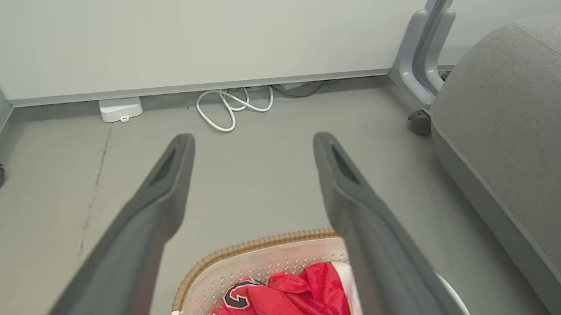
Seen from the camera, the surface at x=208, y=54 lies at a depth of 655 mm.
The photo places the surface at x=459, y=145 at a depth of 566 mm.
Taking depth into account, the surface at x=472, y=91 and the surface at x=393, y=147 are 238 mm apart.
